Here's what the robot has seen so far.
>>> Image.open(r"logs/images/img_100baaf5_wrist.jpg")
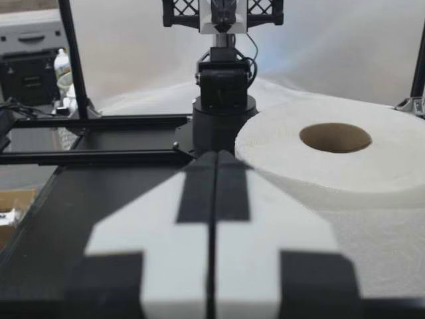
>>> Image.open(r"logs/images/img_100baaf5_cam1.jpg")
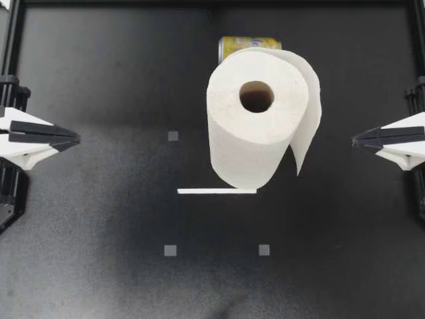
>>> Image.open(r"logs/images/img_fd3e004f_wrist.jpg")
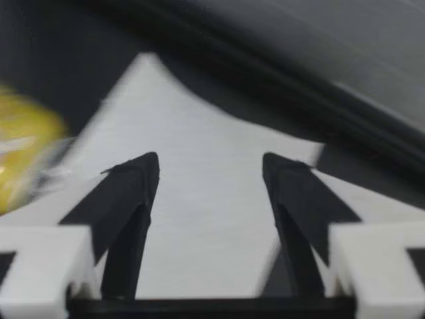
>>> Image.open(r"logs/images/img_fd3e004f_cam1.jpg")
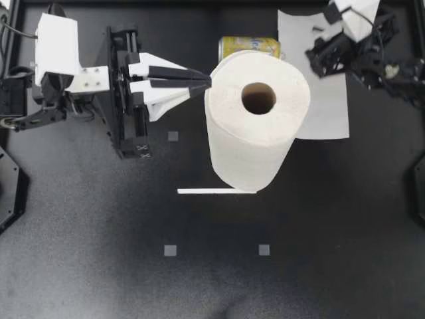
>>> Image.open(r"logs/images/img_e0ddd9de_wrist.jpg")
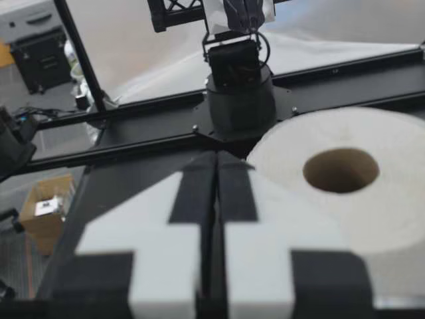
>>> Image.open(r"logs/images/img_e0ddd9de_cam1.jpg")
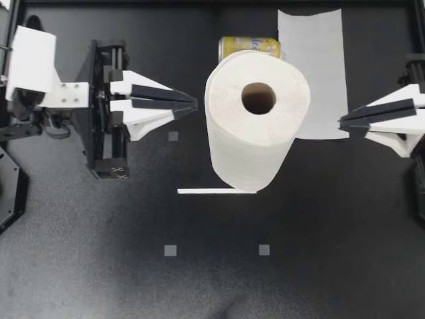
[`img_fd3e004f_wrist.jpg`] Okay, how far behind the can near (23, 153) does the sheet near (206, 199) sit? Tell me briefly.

The sheet near (206, 199) is 6.7 centimeters farther back.

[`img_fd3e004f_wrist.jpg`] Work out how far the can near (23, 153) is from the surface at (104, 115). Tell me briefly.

The distance is about 8.4 centimeters.

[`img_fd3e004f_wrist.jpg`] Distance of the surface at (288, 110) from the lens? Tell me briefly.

About 33.9 centimeters from the camera.

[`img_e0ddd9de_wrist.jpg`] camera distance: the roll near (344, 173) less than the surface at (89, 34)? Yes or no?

yes

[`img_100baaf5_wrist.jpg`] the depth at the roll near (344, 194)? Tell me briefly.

That's 21.5 centimeters.

